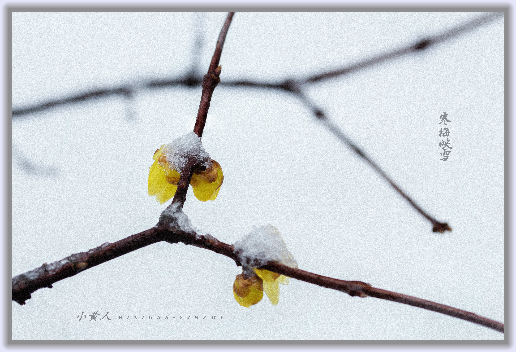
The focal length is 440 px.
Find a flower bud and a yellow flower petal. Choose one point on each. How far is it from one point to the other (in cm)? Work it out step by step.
Flower bud: pixel (247, 290), depth ~ 15.6 cm
Yellow flower petal: pixel (207, 186), depth ~ 17.5 cm
Offset in the image plane ~ 4.1 cm
Depth offset = 17.5 - 15.6 = 1.9 cm
Distance = sqrt(offset in the image plane**2 + depth offset**2) = sqrt(4.1**2 + 1.9**2) = 4.5 cm
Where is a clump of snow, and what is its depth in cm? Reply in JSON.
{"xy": [262, 249], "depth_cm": 15.5}
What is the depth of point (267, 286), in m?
0.164
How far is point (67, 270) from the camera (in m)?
0.142
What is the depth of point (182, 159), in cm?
16.9
